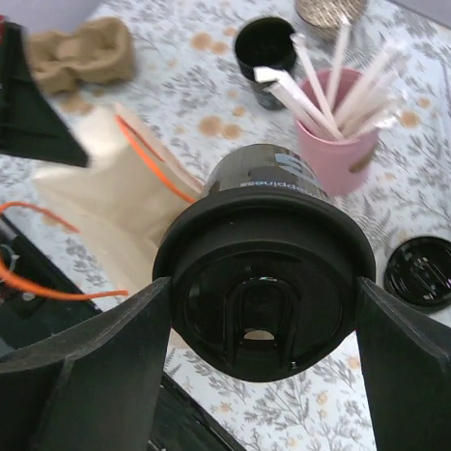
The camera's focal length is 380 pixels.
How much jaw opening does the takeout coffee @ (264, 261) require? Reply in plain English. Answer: Close to 77 millimetres.
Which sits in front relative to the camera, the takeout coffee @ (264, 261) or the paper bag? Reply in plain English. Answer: That's the takeout coffee.
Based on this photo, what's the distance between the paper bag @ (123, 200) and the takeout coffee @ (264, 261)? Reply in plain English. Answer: Just about 315 millimetres.
